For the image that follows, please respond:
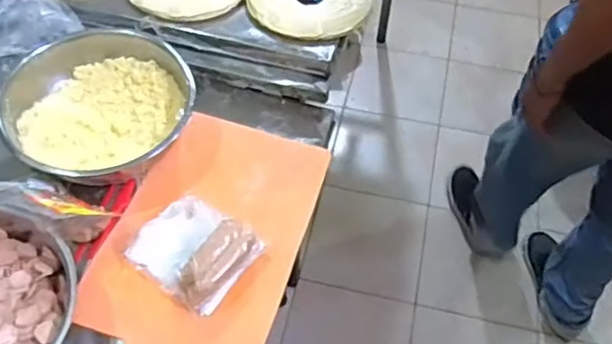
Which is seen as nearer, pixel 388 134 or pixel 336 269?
pixel 336 269

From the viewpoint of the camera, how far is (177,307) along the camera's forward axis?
74.1cm

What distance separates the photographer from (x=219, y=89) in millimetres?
945

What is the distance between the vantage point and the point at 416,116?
1859 millimetres

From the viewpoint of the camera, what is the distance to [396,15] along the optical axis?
207.7 centimetres

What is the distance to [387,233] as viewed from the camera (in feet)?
5.152

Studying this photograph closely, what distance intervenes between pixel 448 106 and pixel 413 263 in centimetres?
57.0

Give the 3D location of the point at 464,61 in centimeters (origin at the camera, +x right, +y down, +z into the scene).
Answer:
(51.3, -35.8, 194.0)

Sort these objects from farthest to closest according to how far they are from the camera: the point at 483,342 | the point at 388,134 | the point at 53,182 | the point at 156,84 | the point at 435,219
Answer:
the point at 388,134 → the point at 435,219 → the point at 483,342 → the point at 156,84 → the point at 53,182

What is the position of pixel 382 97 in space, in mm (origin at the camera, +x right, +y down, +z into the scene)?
(242, -235, 1885)

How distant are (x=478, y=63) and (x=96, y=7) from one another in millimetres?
1318

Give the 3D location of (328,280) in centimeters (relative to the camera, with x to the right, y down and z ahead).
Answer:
(5.7, 27.1, 152.0)

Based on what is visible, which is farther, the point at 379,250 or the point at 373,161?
the point at 373,161

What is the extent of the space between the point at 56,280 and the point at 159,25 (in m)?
0.422

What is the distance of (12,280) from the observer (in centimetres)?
68.9

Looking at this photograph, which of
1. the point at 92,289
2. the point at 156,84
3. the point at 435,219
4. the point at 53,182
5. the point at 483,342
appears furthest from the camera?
the point at 435,219

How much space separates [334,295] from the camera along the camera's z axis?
1456mm

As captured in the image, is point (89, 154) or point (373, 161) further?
point (373, 161)

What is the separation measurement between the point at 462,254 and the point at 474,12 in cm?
86.2

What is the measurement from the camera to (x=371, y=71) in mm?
1936

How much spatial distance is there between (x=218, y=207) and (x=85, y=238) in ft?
0.570

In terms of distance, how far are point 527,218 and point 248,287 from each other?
112.1 centimetres

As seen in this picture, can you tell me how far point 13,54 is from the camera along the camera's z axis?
921 mm
